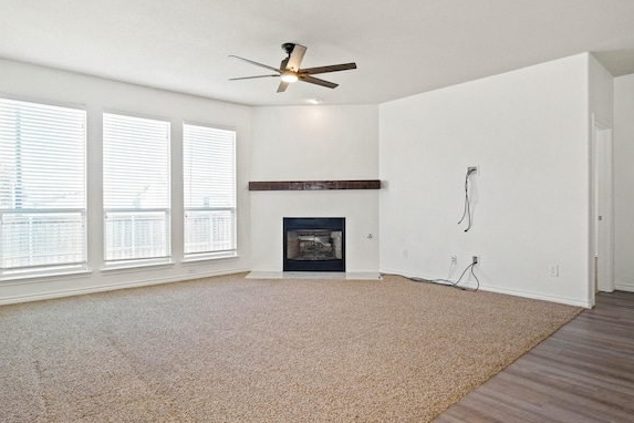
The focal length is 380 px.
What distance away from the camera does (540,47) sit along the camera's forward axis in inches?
153

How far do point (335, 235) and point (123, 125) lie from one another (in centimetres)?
345

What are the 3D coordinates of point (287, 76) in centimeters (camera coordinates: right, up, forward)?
(-29, 130, 370)

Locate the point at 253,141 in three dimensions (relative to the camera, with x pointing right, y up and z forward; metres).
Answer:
(-1.03, 1.14, 6.18)

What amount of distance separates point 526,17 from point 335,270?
13.4ft

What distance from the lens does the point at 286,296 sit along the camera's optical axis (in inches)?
177

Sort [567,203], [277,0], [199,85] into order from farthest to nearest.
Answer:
[199,85] > [567,203] > [277,0]

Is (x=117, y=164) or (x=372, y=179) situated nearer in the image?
(x=117, y=164)

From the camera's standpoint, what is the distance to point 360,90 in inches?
210

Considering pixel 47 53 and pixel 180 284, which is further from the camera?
pixel 180 284

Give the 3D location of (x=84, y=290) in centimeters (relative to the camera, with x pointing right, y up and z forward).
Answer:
(-284, -97, 459)

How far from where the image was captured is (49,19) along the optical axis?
315 cm

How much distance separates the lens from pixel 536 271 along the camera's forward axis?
4460 millimetres

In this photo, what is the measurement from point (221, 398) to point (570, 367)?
89.7 inches

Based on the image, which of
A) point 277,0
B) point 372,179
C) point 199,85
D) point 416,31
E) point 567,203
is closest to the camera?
point 277,0

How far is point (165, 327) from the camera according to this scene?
3361 millimetres

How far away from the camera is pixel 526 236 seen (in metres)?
4.54

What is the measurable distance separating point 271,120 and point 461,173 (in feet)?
9.88

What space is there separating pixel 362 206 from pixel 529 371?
152 inches

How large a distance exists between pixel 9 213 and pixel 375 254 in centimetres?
481

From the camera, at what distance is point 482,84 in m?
4.88

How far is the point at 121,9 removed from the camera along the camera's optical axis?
118 inches

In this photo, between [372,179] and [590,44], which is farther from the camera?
[372,179]
